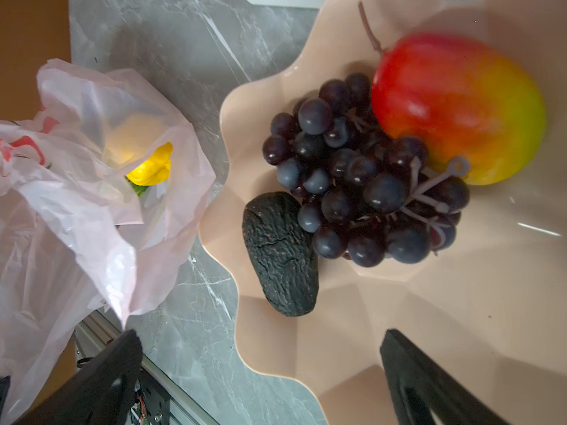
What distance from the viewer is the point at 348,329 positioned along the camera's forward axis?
0.198m

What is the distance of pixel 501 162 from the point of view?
0.108 meters

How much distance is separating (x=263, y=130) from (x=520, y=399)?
20.2cm

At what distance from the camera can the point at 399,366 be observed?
8.8 cm

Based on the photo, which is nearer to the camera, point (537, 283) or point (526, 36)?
point (526, 36)

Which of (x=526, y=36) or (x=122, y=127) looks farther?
(x=122, y=127)

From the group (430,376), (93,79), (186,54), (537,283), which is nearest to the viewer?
(430,376)

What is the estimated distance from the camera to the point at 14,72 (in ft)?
1.389

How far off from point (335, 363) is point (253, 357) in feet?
0.205

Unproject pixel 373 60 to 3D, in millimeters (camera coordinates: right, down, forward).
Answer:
(50, -81, 138)

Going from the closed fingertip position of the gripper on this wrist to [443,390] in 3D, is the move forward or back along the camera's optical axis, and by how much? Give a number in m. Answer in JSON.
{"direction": "back", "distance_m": 0.027}

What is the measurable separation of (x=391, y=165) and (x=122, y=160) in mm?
242

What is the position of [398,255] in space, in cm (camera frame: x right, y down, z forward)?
(5.2, 1.8, 11.3)

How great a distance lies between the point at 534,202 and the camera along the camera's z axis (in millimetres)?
128

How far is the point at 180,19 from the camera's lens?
0.281m

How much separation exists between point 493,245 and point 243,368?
268 millimetres

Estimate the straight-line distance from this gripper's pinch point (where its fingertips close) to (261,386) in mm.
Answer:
225

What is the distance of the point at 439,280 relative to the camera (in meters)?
0.167

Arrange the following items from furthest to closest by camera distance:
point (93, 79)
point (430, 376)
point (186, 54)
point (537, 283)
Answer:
point (186, 54)
point (93, 79)
point (537, 283)
point (430, 376)

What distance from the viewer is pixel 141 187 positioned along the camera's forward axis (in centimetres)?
33.1

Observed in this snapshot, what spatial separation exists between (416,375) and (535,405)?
9.6 centimetres

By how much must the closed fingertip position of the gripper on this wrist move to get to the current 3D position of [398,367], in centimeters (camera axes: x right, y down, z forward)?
(4.7, 0.3, -0.7)

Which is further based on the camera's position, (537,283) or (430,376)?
(537,283)

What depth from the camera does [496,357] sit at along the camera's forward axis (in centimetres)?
14.2

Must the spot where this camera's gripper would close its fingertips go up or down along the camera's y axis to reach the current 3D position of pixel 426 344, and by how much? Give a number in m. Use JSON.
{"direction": "down", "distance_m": 0.032}

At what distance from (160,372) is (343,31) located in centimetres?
49.0

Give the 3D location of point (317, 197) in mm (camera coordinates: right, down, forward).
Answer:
(22, -9, 160)
